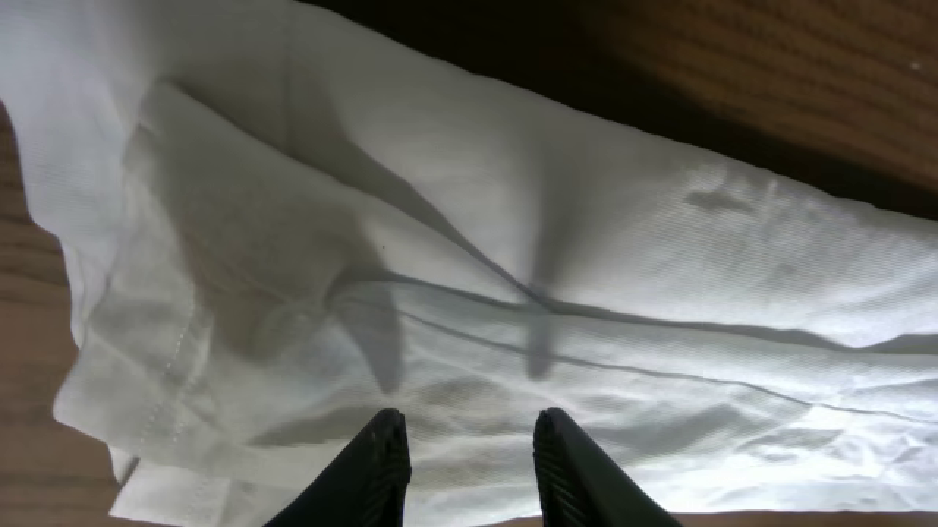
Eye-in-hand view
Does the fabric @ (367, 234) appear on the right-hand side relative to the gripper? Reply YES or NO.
NO
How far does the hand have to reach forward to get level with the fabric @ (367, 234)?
The fabric @ (367, 234) is 8 mm ahead.
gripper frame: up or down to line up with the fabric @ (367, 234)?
It's up.
